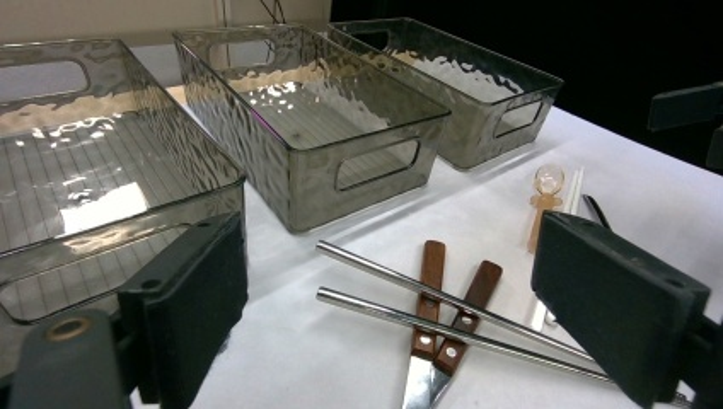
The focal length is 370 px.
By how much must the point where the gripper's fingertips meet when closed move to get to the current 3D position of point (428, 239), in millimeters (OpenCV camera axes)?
(45, 20, 187)

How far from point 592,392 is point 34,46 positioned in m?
0.49

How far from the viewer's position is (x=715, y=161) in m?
0.21

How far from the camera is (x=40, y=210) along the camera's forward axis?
0.27m

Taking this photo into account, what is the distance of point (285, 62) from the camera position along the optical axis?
18.72 inches

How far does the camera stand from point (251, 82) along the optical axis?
463 millimetres

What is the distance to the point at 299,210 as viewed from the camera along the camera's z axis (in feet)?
0.89

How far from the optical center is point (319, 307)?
0.781 feet

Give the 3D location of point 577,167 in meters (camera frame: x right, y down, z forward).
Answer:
(0.250, -0.043, 0.425)

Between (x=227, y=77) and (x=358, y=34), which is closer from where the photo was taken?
(x=227, y=77)

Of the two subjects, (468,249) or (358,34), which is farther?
(358,34)

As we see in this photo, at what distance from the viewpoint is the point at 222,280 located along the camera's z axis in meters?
0.07

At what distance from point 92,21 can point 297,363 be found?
0.86m

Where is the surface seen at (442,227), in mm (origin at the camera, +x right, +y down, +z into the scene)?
(69, 19, 313)

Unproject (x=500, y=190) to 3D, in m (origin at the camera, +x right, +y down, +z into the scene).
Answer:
(0.139, -0.015, 0.368)

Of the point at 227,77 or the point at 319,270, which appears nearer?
the point at 319,270

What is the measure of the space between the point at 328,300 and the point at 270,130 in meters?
0.12

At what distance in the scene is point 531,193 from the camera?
0.37 metres

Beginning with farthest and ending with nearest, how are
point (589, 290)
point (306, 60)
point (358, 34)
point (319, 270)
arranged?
point (358, 34) → point (306, 60) → point (319, 270) → point (589, 290)

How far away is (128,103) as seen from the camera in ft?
1.25

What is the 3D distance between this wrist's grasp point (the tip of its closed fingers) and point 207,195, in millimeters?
122

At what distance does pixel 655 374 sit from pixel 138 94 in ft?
1.36

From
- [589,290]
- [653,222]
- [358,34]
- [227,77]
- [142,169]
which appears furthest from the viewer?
[358,34]

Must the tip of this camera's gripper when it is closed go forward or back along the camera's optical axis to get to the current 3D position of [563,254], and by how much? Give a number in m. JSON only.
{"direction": "back", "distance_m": 0.027}

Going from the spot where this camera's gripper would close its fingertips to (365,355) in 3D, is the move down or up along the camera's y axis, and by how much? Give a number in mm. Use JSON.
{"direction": "down", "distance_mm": 81}

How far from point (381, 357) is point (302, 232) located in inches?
4.45

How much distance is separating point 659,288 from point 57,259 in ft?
0.69
